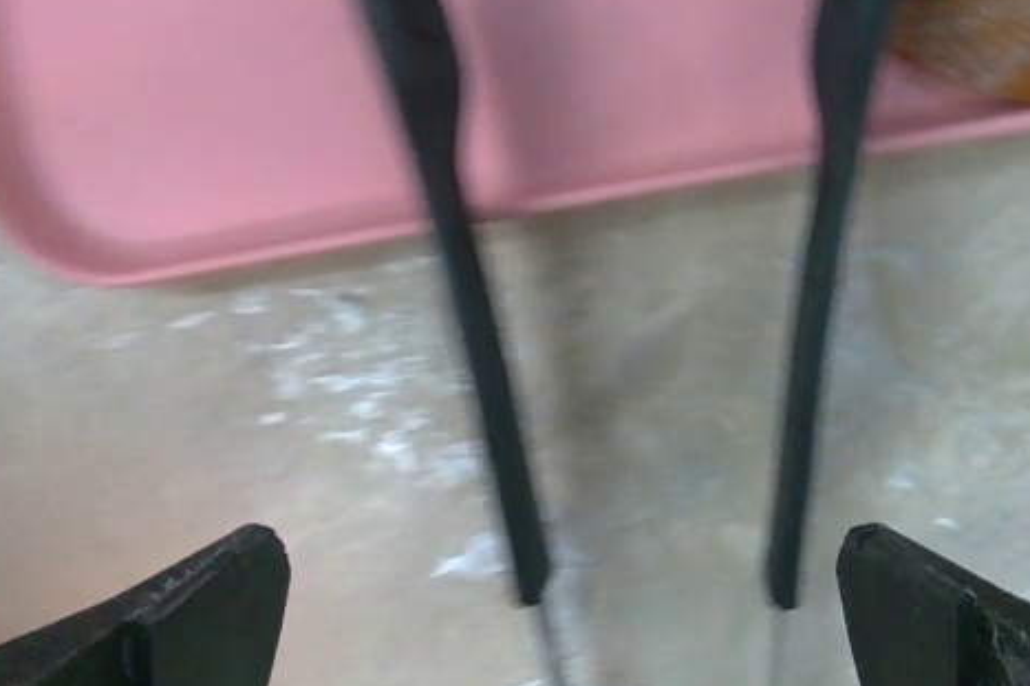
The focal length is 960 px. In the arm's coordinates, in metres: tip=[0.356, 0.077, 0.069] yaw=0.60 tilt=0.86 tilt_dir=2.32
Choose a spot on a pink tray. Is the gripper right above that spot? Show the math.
Pink tray: at (166, 98)
Where the gripper would land: (606, 505)
Gap right in the image ≈ -0.091 m
Gap up in the image ≈ 0.085 m
Image right, in the arm's axes = (cos(yaw), sin(yaw)) = (cos(0.60), sin(0.60)) = (0.825, 0.565)
Image up, in the arm's axes = (-sin(yaw), cos(yaw)) = (-0.565, 0.825)
Move = gap right × image right + gap up × image up = -0.091 × (0.825, 0.565) + 0.085 × (-0.565, 0.825) = (-0.123, 0.019) m
Goal = tip + move = (0.356, 0.077) + (-0.123, 0.019) = (0.233, 0.096) m
Distance to move = √((-0.123)² + 0.019²) = 0.124 m
Lined up (within 0.02 m)? 0.124 ≥ 0.02, so no
